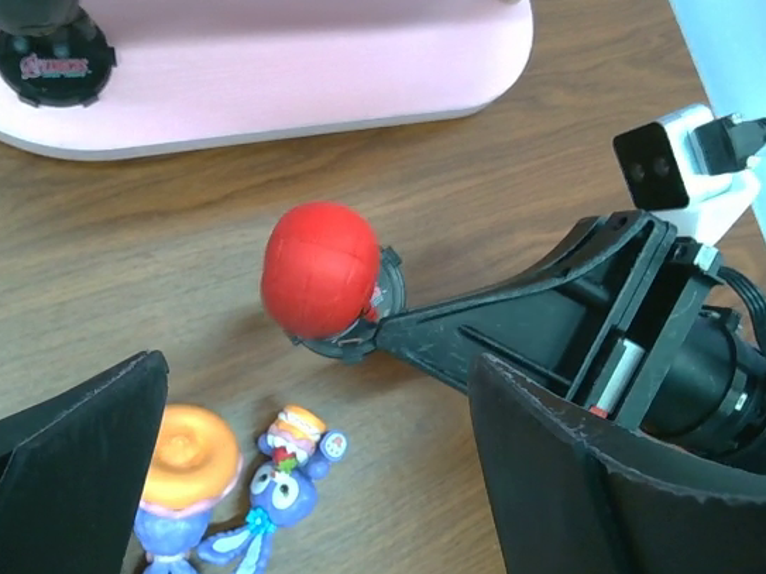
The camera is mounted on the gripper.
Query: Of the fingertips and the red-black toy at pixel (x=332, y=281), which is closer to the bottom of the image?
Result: the fingertips
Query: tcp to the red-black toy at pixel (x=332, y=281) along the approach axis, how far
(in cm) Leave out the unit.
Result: 2.1
